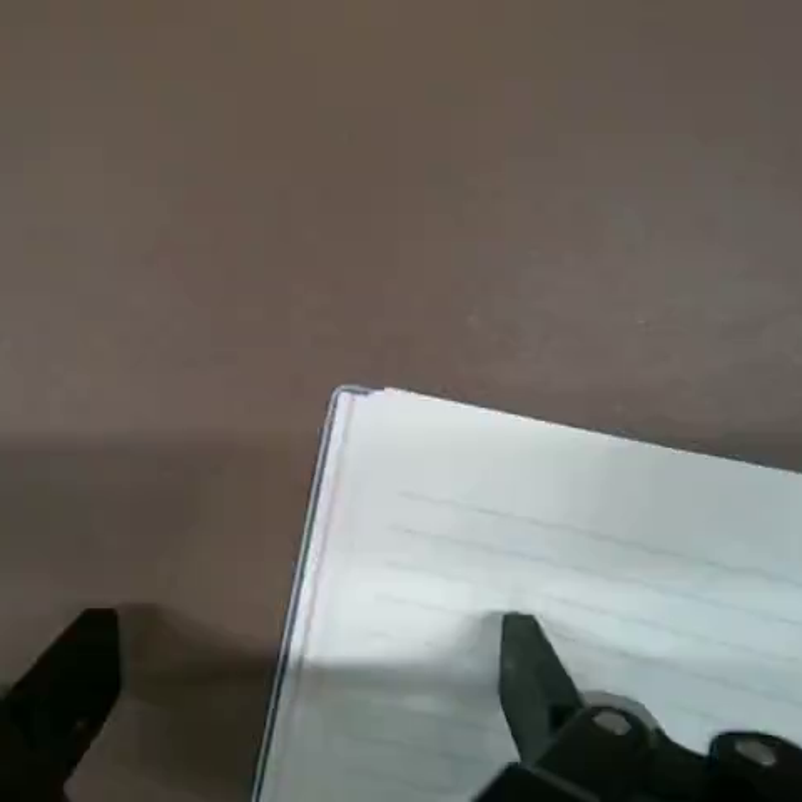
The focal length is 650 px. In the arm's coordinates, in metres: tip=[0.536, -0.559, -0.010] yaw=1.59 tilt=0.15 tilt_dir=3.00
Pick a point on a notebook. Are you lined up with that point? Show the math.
Notebook: pixel (702, 588)
Spot straight below the gripper: (312, 620)
Error right in the image ≈ 0.086 m
Error up in the image ≈ 0.010 m
Image right, in the arm's axes = (cos(yaw), sin(yaw)) = (cos(1.59), sin(1.59)) = (-0.019, 1.000)
Image up, in the arm's axes = (-sin(yaw), cos(yaw)) = (-1.000, -0.019)
Move = error right × image right + error up × image up = 0.086 × (-0.019, 1.000) + 0.010 × (-1.000, -0.019) = (-0.012, 0.086) m
New position = tip + move = (0.536, -0.559) + (-0.012, 0.086) = (0.524, -0.473) m
Length of the move = √((-0.012)² + 0.086²) = 0.087 m
Lined up (within 0.02 m)? 0.087 ≥ 0.02, so no
